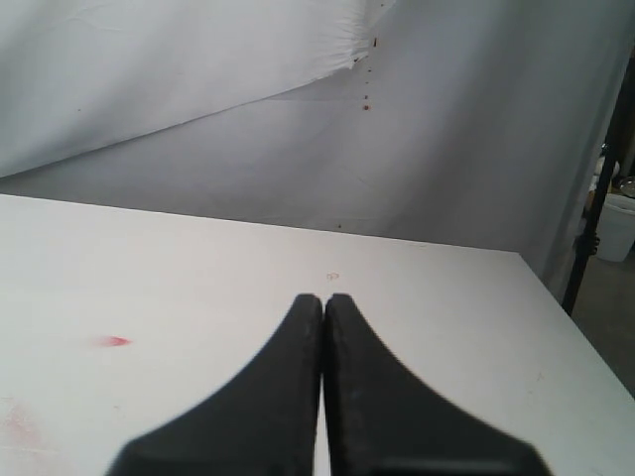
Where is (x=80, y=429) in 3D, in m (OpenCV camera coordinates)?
(-0.163, 0.152, 0.342)

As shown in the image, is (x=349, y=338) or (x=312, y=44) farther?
(x=312, y=44)

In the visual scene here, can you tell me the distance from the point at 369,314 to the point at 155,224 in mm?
310

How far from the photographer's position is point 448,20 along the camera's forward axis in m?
0.645

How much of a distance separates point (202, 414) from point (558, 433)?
0.415m

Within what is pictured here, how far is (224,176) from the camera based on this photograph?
0.740 metres

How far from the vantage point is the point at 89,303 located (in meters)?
0.473

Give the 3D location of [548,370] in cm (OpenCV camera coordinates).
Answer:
(21.9, 15.1, 46.5)

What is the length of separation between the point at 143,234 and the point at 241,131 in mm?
205

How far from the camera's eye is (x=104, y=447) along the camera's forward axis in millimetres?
331

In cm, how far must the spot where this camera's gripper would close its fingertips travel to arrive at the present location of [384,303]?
42.6

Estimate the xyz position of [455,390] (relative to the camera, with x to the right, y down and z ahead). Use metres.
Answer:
(0.120, 0.156, 0.425)

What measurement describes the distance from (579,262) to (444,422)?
2.511 ft

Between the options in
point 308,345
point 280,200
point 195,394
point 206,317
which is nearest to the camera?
point 308,345

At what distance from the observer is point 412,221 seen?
2.523 feet

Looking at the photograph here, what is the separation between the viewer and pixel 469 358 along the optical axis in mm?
467

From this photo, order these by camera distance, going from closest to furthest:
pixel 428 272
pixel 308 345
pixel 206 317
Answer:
pixel 308 345 < pixel 206 317 < pixel 428 272

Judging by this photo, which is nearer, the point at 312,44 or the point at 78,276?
the point at 78,276

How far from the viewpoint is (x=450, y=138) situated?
2.332ft

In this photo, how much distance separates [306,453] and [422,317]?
1.555 ft

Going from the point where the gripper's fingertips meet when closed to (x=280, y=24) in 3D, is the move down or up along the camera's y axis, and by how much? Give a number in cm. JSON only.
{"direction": "up", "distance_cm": 27.8}

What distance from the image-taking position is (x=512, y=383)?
0.443m

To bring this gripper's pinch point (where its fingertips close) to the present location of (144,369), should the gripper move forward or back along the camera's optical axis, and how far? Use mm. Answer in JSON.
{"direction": "forward", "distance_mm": 282}

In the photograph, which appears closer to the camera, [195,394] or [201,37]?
[195,394]

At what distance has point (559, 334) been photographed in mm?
523

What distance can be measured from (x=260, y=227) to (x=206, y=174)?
137 millimetres

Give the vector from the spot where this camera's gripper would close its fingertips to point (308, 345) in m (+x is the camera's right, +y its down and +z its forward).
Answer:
(-0.003, -0.009, -0.030)
